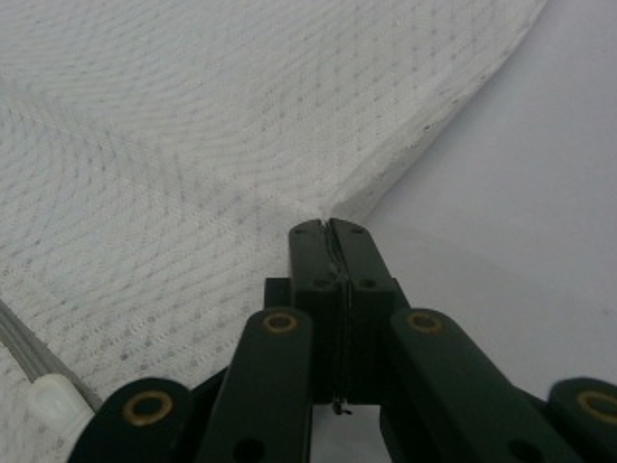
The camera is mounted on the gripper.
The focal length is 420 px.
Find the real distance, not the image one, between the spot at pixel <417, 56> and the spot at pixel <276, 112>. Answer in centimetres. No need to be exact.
5 cm
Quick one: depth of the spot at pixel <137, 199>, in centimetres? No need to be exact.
14 cm
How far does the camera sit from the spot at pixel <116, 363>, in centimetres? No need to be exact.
11 cm
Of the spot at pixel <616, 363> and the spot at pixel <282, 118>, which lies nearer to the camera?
the spot at pixel <616, 363>
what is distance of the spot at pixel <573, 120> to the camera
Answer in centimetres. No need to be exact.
14 cm
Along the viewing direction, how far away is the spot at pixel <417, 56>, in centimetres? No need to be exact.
15 cm
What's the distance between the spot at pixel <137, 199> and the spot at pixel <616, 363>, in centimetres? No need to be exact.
15 cm
